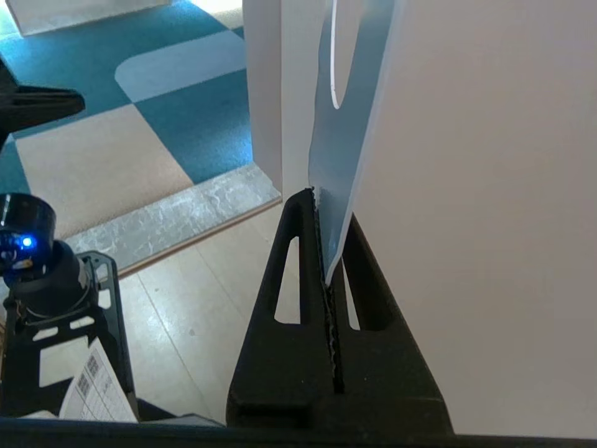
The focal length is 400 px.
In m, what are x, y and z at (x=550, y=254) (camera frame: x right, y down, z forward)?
(0.212, 0.026, 0.346)

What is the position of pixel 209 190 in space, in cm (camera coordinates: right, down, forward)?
(-32.8, -12.1, 145.2)

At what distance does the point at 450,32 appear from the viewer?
39.6 cm

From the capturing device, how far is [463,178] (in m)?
0.430

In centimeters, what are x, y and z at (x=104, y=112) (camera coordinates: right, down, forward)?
(-92.0, -52.5, 183.9)

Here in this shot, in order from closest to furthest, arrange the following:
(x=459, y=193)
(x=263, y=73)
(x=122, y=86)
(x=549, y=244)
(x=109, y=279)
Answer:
(x=549, y=244) < (x=459, y=193) < (x=109, y=279) < (x=263, y=73) < (x=122, y=86)

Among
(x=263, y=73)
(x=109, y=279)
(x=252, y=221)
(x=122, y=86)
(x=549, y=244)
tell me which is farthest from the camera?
(x=122, y=86)

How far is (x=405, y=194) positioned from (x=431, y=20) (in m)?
0.216

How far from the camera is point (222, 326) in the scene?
3.636 ft

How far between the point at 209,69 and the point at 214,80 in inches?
5.15

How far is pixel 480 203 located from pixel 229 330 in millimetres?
847

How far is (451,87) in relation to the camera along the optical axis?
41.4cm

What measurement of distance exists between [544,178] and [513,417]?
0.275 metres

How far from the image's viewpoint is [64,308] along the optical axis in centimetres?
51.0

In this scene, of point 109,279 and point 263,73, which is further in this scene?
point 263,73

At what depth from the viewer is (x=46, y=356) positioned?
0.493m

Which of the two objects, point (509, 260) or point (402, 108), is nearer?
point (509, 260)

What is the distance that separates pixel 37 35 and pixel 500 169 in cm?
301.6

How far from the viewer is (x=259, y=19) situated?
3.437 ft

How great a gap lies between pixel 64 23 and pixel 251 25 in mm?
2173

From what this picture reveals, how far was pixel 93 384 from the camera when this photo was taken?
302mm

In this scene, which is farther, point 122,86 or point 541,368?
point 122,86

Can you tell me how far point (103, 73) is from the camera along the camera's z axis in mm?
2095
